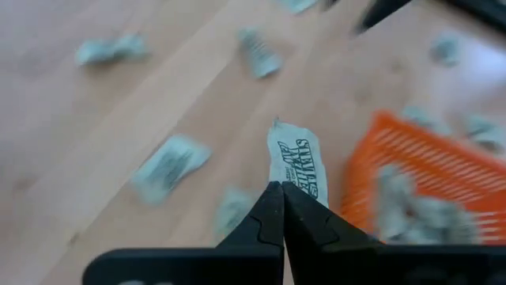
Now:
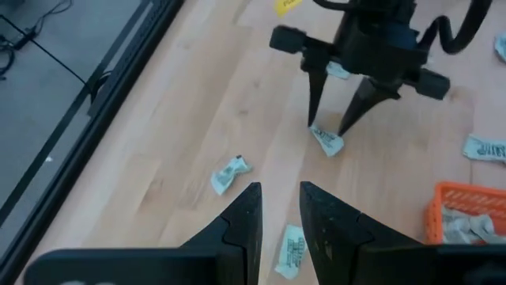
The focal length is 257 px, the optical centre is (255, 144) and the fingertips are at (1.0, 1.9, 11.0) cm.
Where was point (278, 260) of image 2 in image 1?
[137, 172]
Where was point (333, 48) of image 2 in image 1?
out of view
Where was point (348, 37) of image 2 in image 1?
out of view
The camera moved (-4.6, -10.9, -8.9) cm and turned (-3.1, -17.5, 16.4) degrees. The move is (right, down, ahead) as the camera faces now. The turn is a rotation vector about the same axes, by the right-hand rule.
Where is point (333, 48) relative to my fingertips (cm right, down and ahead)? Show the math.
Match in image 1: out of view, so can't triangulate
Estimated depth ≈ 25.8 cm
Right of the camera = (x - centre x) × depth / focal length = (333 - 255) × 25.8 / 257 = 7.8 cm
Down from the camera = (y - centre y) × depth / focal length = (48 - 144) × 25.8 / 257 = -9.6 cm
From the fingertips = (right, down, depth) - fingertips = (7.8, -9.6, 25.8) - (1.0, 1.9, 11.0) = (6.8, -11.5, 14.8) cm
If I closed now, would that point be between the fingertips? no
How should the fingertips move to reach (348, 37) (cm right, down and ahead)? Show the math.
Match in image 1: out of view, so can't triangulate
Estimated depth ≈ 23.2 cm
Right of the camera ≈ 8.5 cm
Down from the camera ≈ -9.8 cm
From the fingertips = (right, down, depth) - fingertips = (8.5, -9.8, 23.2) - (1.0, 1.9, 11.0) = (7.5, -11.7, 12.2) cm
If I closed now, would that point be between the fingertips? no
